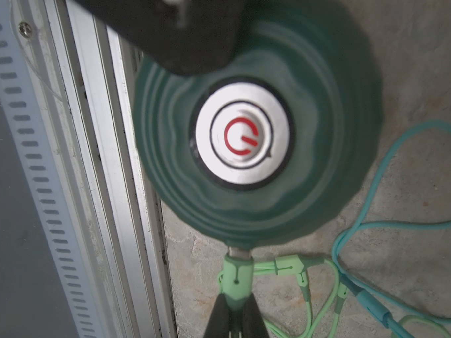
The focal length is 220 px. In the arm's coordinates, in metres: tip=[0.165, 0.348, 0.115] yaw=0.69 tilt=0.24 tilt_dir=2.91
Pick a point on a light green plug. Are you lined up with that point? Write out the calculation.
Light green plug: at (237, 273)
Spot straight below the gripper: (252, 206)
Gap right in the picture ≈ 0.003 m
Gap up in the picture ≈ 0.021 m, ignoring height (the point only appears below the landing spot because of the viewpoint)
Picture right, in the arm's axes = (cos(yaw), sin(yaw)) = (cos(0.69), sin(0.69)) = (0.771, 0.637)
Picture up, in the arm's axes = (-sin(yaw), cos(yaw)) = (-0.637, 0.771)
Move = gap right × picture right + gap up × picture up = 0.003 × (0.771, 0.637) + 0.021 × (-0.637, 0.771) = (-0.011, 0.018) m
New position = tip + move = (0.165, 0.348) + (-0.011, 0.018) = (0.154, 0.366) m
Length of the move = √((-0.011)² + 0.018²) = 0.021 m
Lined up (within 0.02 m)? 0.021 ≥ 0.02, so no
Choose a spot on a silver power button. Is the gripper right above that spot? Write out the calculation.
Silver power button: at (241, 137)
Spot straight below the gripper: (252, 206)
Gap right in the picture ≈ 0.004 m
Gap up in the picture ≈ 0.067 m
Picture right, in the arm's axes = (cos(yaw), sin(yaw)) = (cos(0.69), sin(0.69)) = (0.771, 0.637)
Picture up, in the arm's axes = (-sin(yaw), cos(yaw)) = (-0.637, 0.771)
Move = gap right × picture right + gap up × picture up = 0.004 × (0.771, 0.637) + 0.067 × (-0.637, 0.771) = (-0.040, 0.054) m
New position = tip + move = (0.165, 0.348) + (-0.040, 0.054) = (0.125, 0.402) m
Length of the move = √((-0.040)² + 0.054²) = 0.067 m
Lined up (within 0.02 m)? 0.067 ≥ 0.02, so no
